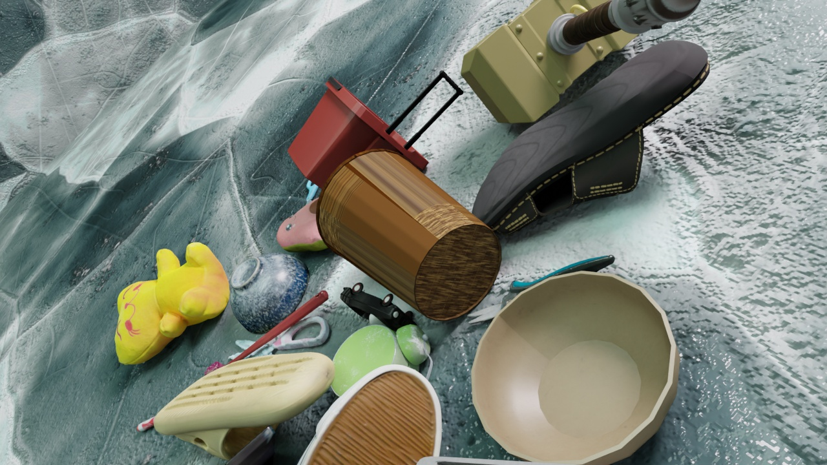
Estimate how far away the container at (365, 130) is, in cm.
75.2
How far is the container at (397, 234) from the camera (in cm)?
60.1
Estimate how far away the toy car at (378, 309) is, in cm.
62.0
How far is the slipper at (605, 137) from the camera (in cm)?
56.7
